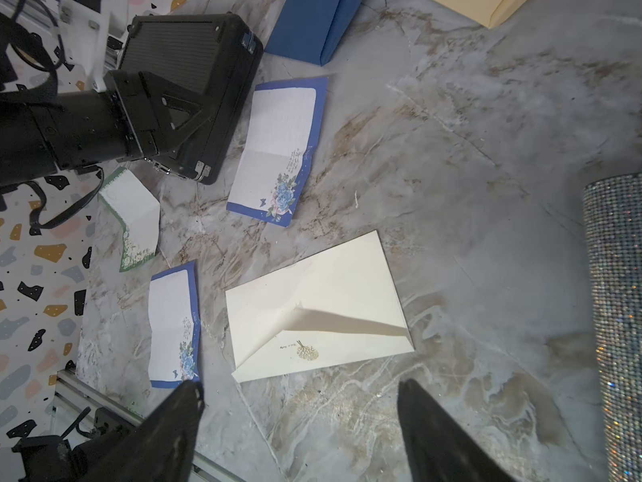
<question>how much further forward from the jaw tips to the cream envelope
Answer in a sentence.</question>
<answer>To be level with the cream envelope, the gripper must still advance 165mm.</answer>
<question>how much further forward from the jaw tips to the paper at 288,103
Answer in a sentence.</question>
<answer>To be level with the paper at 288,103, the gripper must still advance 328mm.</answer>
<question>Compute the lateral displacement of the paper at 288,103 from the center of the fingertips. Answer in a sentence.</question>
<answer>The left/right gap between the gripper fingers and the paper at 288,103 measures 19mm to the left.</answer>
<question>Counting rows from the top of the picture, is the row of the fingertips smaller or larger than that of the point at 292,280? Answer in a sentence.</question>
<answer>The row number is larger for the fingertips.</answer>
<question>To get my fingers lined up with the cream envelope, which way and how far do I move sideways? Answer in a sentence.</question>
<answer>The left/right displacement of the cream envelope relative to the tool tip is 17mm to the right.</answer>
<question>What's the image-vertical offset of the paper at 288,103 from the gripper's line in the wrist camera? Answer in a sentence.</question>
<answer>Relative to where the jaws point in the wrist view, the paper at 288,103 is 79mm up.</answer>
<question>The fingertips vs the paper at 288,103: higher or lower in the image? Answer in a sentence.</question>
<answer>The fingertips are lower in the image.</answer>
